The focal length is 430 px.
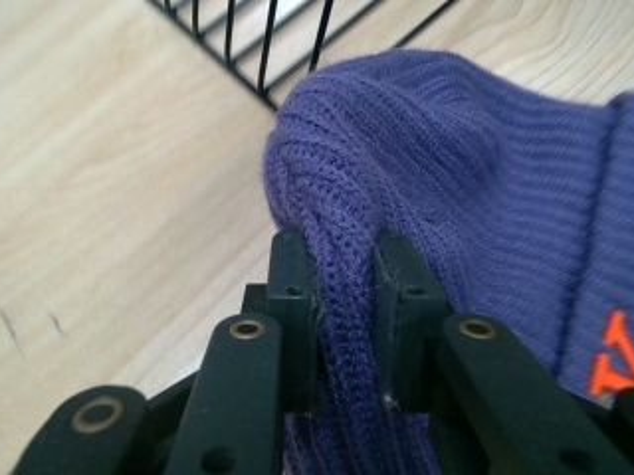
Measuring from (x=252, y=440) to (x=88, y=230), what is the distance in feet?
0.677

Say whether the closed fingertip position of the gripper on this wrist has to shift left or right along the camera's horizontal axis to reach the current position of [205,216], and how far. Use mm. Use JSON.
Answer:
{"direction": "left", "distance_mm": 60}

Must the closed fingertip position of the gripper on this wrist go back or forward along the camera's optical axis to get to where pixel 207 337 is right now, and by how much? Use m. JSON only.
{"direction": "forward", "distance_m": 0.080}

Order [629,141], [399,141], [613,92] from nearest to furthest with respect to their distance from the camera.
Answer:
[399,141], [629,141], [613,92]

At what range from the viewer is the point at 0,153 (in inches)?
9.61

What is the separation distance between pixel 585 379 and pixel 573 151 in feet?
0.298

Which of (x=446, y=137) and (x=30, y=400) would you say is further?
(x=30, y=400)

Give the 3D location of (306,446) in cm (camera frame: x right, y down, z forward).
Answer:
(-0.2, 4.4, 9.0)

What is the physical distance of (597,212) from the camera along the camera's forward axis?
168 mm

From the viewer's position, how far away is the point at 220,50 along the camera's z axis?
0.251m

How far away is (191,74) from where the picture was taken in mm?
249

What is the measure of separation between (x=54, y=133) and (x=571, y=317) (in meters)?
0.275

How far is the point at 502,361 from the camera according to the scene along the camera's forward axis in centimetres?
6.3

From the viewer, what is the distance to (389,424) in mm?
89

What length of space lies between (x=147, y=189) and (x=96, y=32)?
128 mm

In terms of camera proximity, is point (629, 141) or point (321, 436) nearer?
point (321, 436)

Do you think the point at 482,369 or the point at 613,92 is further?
the point at 613,92

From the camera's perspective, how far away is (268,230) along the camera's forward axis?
0.686 ft

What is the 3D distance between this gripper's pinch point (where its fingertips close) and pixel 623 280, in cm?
10.8

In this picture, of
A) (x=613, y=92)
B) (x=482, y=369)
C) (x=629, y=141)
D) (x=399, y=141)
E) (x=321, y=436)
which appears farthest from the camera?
(x=613, y=92)

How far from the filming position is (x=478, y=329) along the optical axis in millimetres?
72

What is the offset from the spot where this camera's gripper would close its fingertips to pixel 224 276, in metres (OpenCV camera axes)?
(-0.047, 0.011, 0.089)

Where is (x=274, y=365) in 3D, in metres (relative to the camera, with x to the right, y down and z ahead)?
(-0.006, 0.019, 0.062)

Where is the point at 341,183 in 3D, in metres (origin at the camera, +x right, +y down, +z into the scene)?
(0.006, -0.013, 0.100)

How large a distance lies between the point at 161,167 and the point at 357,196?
16.2 centimetres

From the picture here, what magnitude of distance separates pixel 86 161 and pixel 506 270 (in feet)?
0.724

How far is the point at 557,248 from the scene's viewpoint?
16.8 cm
